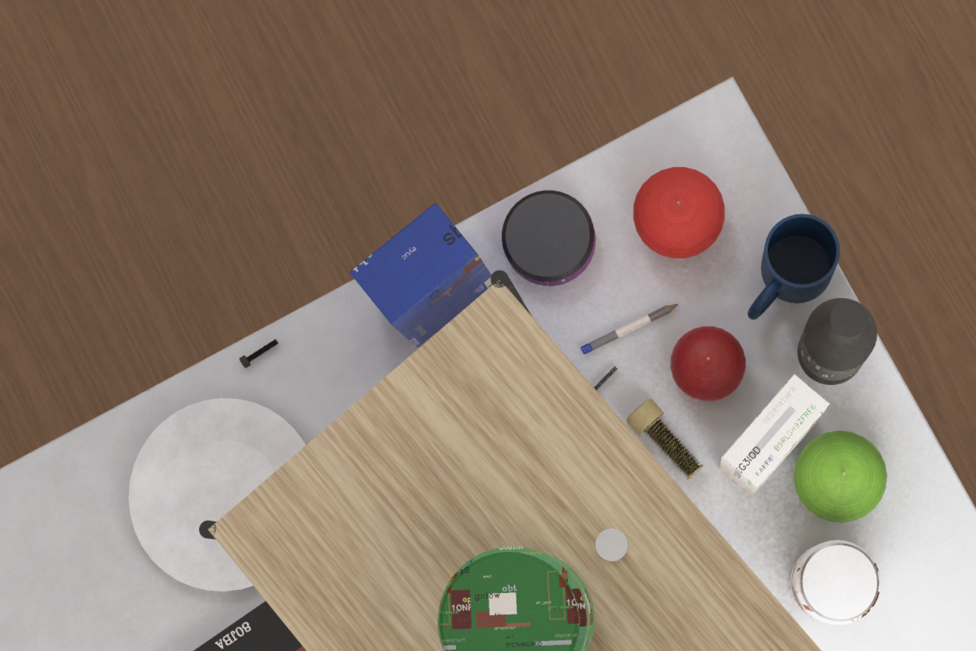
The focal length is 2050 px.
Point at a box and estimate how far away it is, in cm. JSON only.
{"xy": [772, 434], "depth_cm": 168.1}
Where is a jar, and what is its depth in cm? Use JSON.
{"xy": [836, 582], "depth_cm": 170.9}
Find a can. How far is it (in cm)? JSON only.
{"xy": [548, 238], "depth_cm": 186.6}
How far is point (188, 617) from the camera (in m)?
1.889
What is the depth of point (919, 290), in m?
2.678
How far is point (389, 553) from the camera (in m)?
1.195
